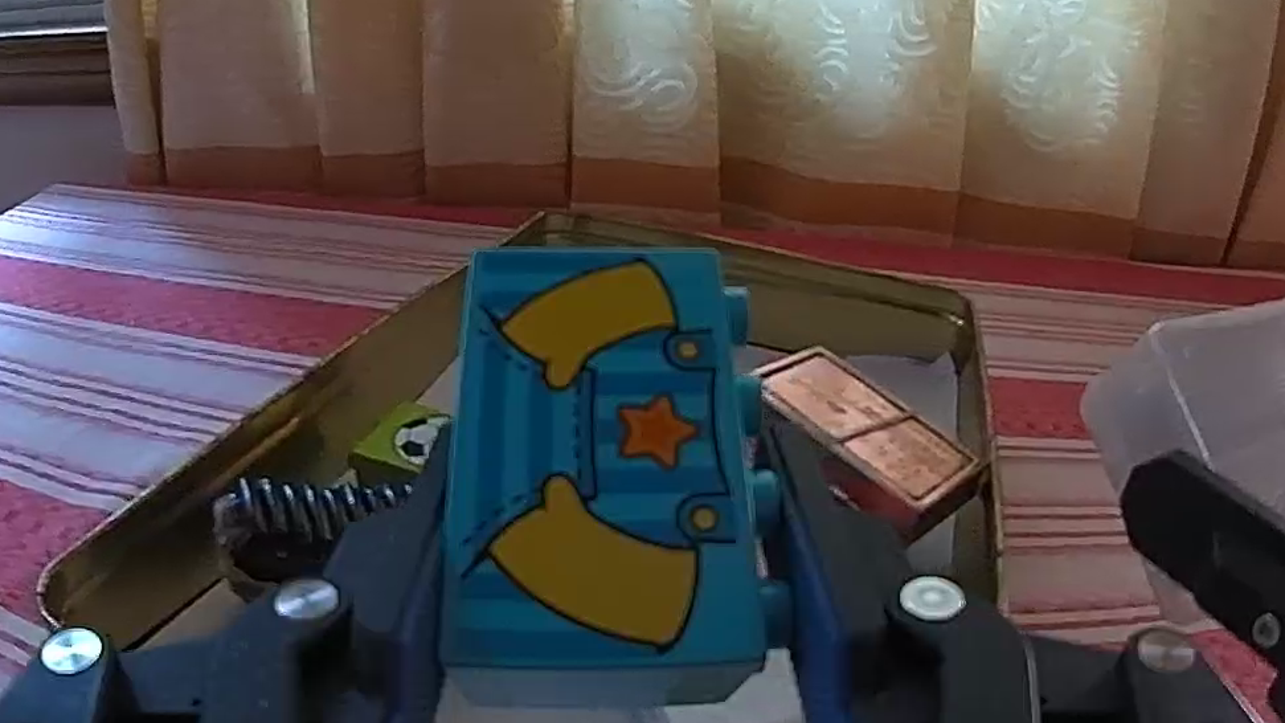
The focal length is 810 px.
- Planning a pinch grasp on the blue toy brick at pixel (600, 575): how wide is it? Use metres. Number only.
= 0.037
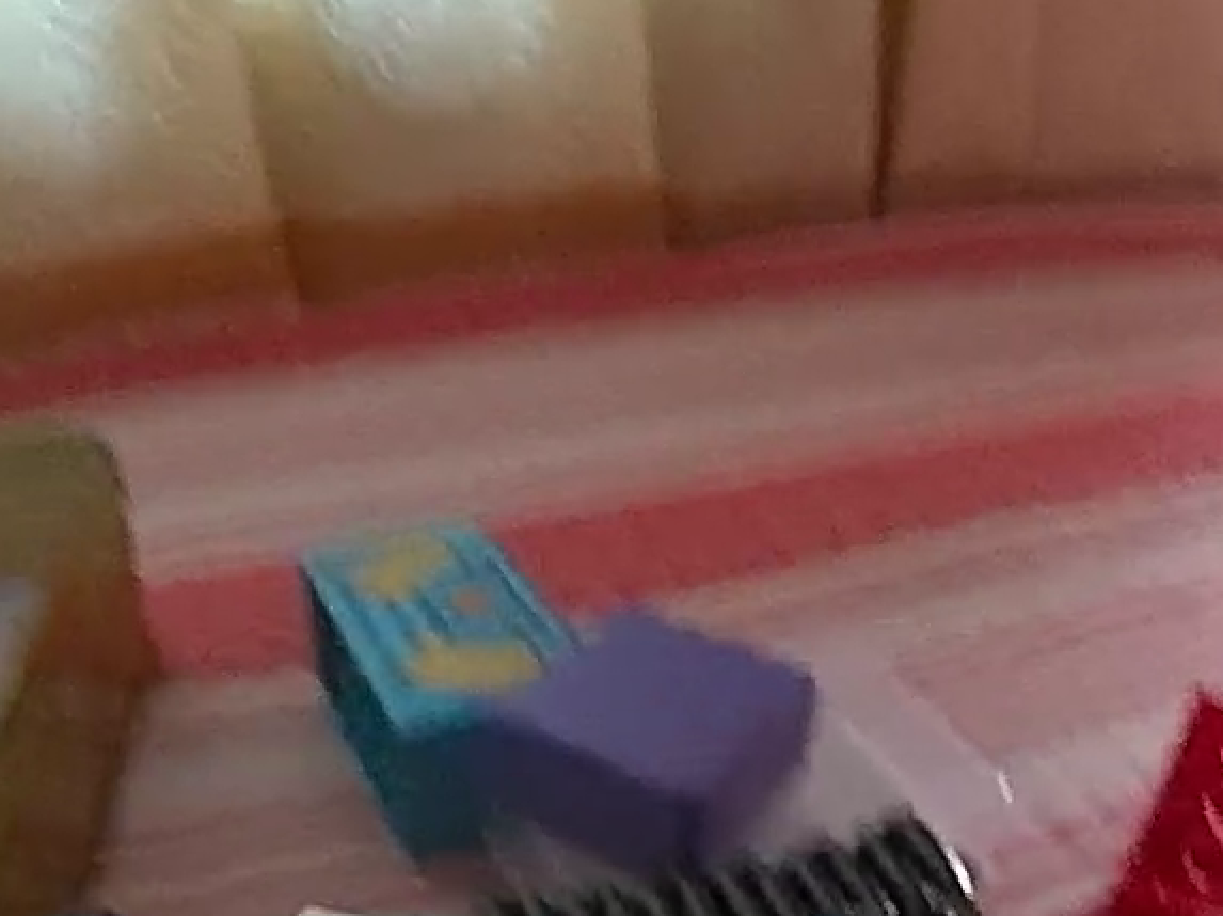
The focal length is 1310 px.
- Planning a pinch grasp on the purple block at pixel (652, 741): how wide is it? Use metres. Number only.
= 0.041
